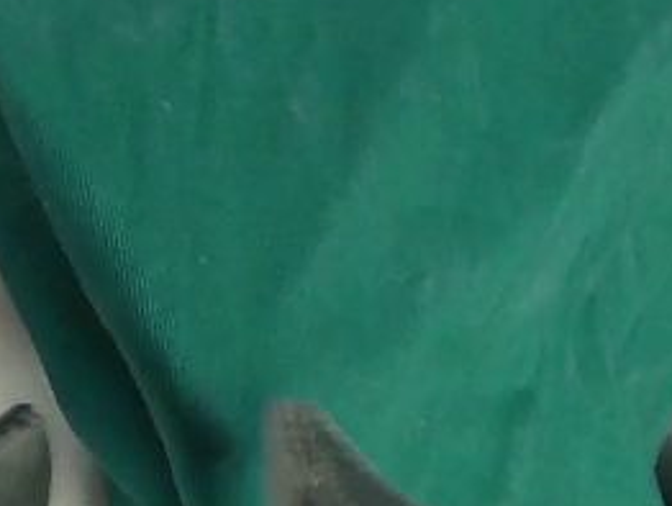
Now find how far the surface at (557,463) is from the surface at (642,366). Measure in cm. Leave out the unit.
7.3
Which of the surface at (642,366) or the surface at (337,291) is the shorter distance from the camera?
surface at (337,291)
depth from camera for the surface at (355,47)
Measure in cm. Leave out the unit.
18.9
For this image, determine the depth of the surface at (557,463). Measure in cm. Leave out the unit.
28.2
How far apart, point to point, are the surface at (355,47) and the surface at (337,291) (cm)? Leave out the unit.
4.7
Checking: how far is the surface at (334,150) from my camera right now (cm)? Leave out the unit.
17.9
What is the depth separation between the surface at (278,152) and the surface at (632,294), the farther of the two (cm)? Leave out the unit.
15.2
Estimate, in the real 3D scene, the distance from the surface at (334,150) to the surface at (278,152). Measure in cm. Leave out the unit.
1.3
